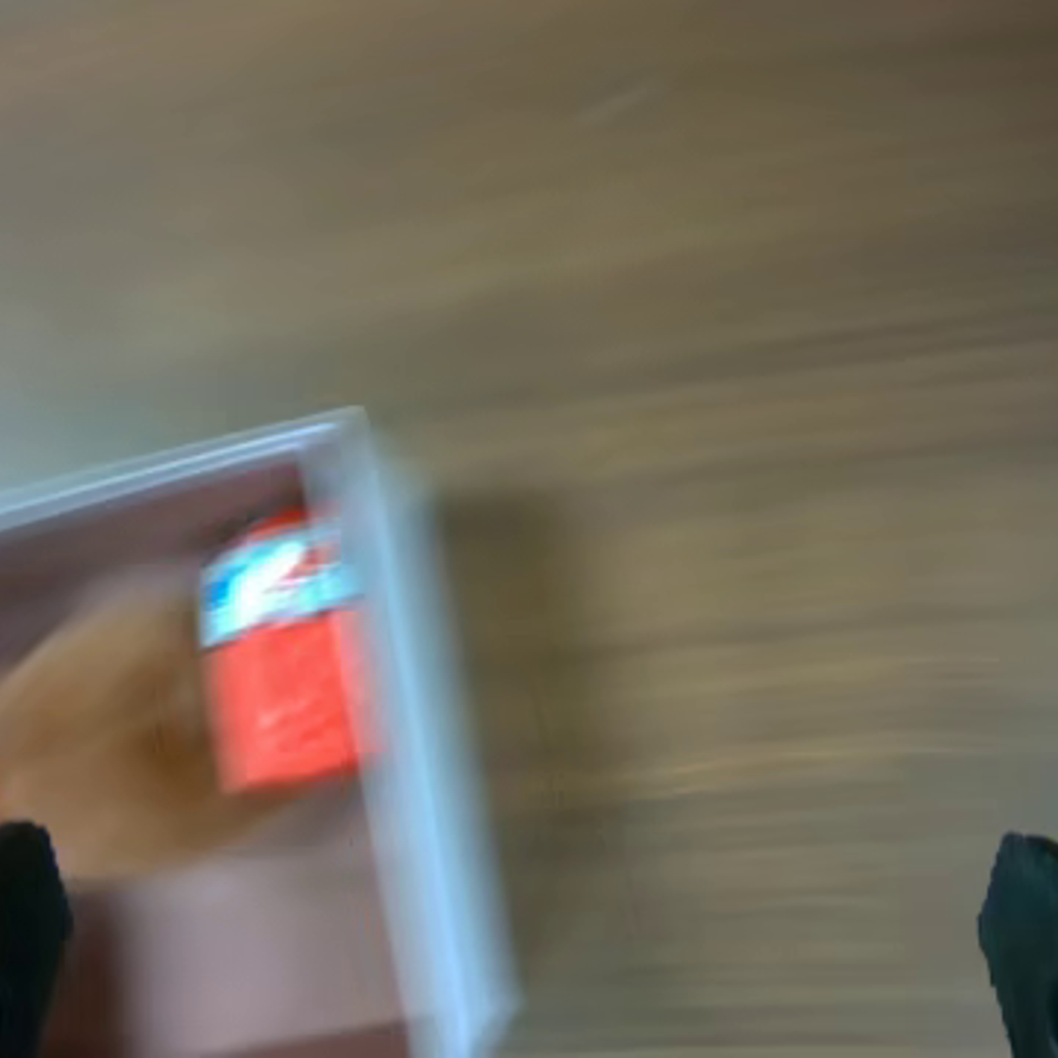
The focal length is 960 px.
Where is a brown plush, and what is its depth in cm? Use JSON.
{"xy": [89, 721], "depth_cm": 29.7}
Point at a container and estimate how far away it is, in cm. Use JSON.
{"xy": [315, 944], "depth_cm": 34.9}
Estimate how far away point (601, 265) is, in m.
0.393
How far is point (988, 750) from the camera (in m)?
0.329
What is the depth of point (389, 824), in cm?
35.3
